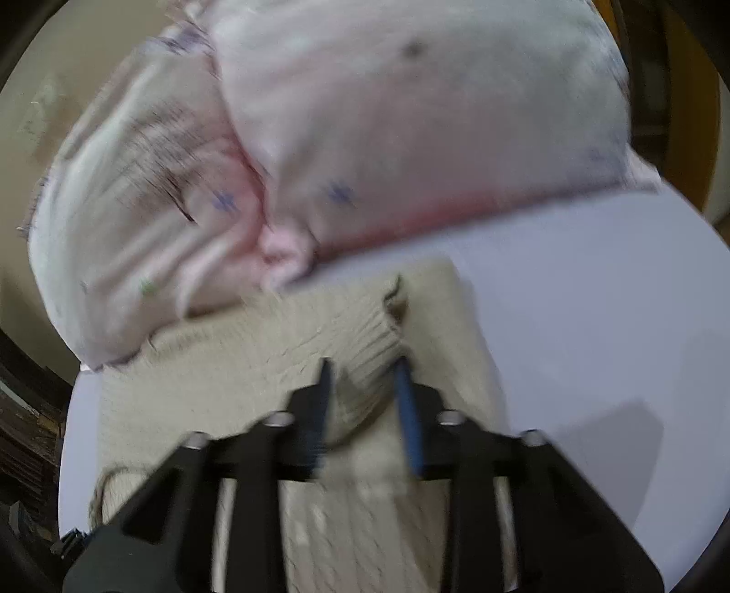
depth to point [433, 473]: 6.7 cm
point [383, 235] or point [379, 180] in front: point [379, 180]
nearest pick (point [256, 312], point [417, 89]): point [417, 89]
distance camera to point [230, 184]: 23.2 cm
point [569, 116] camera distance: 15.0 cm
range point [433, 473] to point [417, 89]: 21.2 cm
